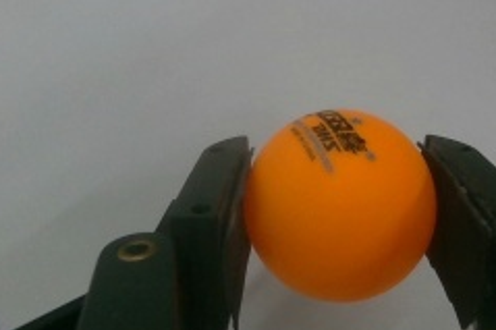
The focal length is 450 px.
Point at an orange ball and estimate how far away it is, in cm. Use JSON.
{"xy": [339, 196], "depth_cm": 6.8}
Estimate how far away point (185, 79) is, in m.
0.175
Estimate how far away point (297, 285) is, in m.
0.077
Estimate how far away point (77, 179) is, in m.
0.146
